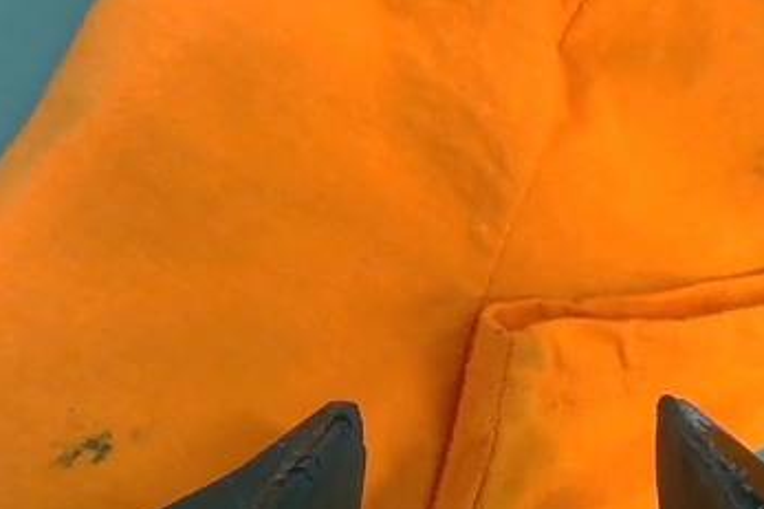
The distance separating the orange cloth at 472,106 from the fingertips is 7.0 cm.
